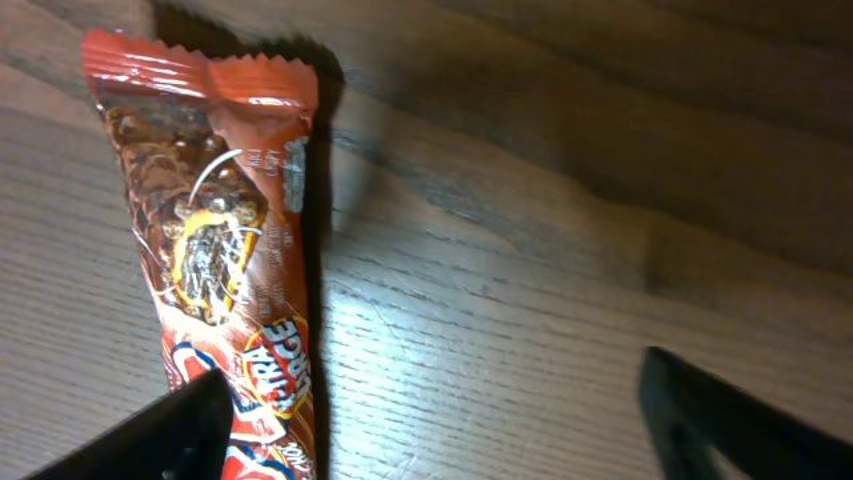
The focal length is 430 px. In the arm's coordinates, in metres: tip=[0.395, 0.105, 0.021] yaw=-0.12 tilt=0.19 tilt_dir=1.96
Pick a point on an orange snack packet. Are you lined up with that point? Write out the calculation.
Orange snack packet: pixel (208, 118)
Spot straight below the gripper: (432, 329)
Offset right in the picture ~ -0.048 m
Offset up in the picture ~ 0.059 m
Picture right, in the arm's axes = (cos(yaw), sin(yaw)) = (cos(-0.12), sin(-0.12)) = (0.993, -0.120)
Picture up, in the arm's axes = (-sin(yaw), cos(yaw)) = (0.120, 0.993)
Move = offset right * picture right + offset up * picture up = -0.048 * (0.993, -0.120) + 0.059 * (0.120, 0.993) = (-0.041, 0.064) m
Goal = tip + move = (0.395, 0.105) + (-0.041, 0.064) = (0.354, 0.169) m
Length of the move = sqrt((-0.041)**2 + 0.064**2) = 0.076 m
Lined up (within 0.02 m)? 0.076 >= 0.02, so no
